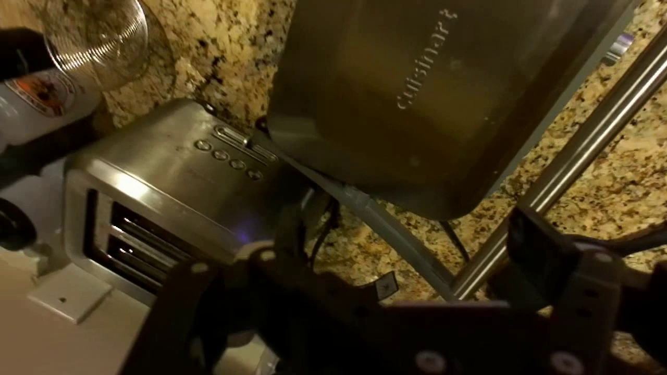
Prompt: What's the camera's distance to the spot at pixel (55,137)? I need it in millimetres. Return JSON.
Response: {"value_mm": 534}

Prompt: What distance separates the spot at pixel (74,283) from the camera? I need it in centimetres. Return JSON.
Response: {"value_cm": 50.4}

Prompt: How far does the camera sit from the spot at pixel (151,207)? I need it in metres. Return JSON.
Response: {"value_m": 0.382}

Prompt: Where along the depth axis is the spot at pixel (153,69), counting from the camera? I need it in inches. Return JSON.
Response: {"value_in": 20.9}

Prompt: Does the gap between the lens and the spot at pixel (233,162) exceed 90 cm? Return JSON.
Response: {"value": false}

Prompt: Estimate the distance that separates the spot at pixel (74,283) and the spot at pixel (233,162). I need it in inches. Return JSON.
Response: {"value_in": 10.8}

